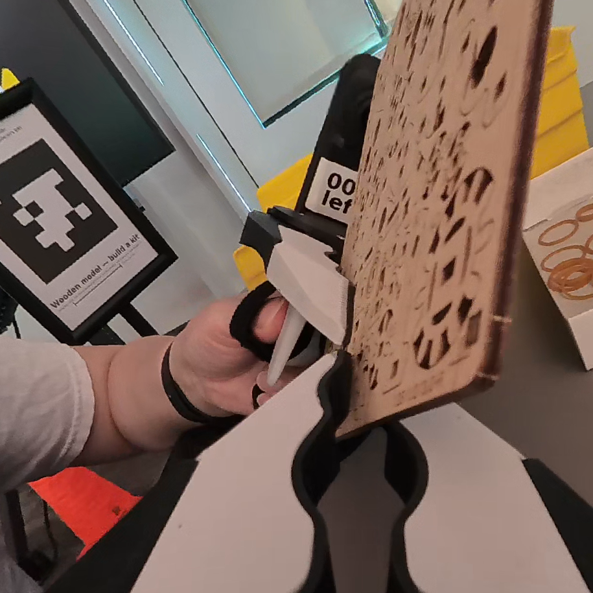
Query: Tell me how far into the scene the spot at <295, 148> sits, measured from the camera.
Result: 286.6cm
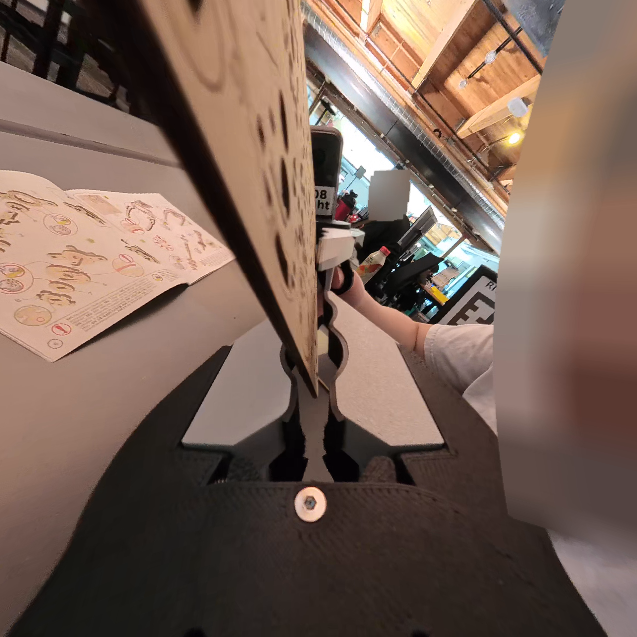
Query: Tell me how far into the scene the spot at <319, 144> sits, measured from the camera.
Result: 25.0cm
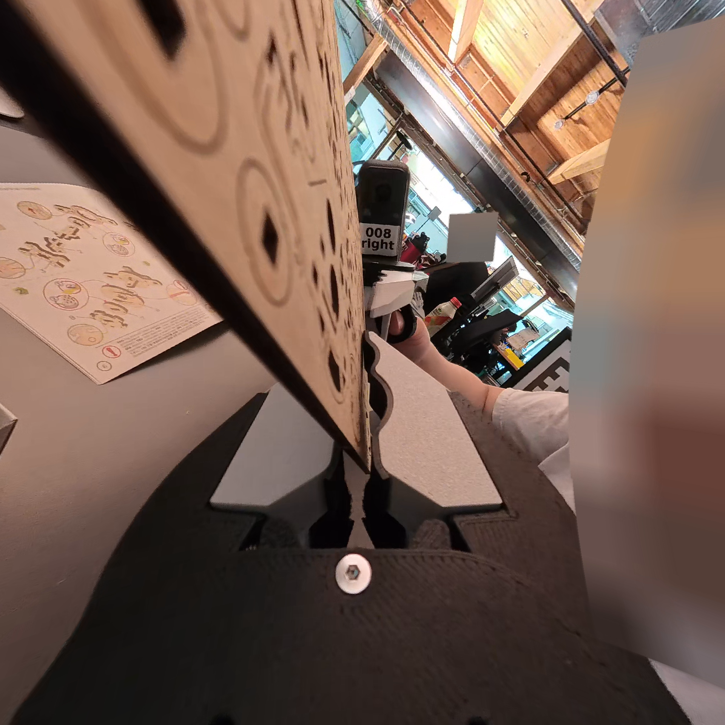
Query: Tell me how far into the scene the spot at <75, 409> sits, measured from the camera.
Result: 14.8cm
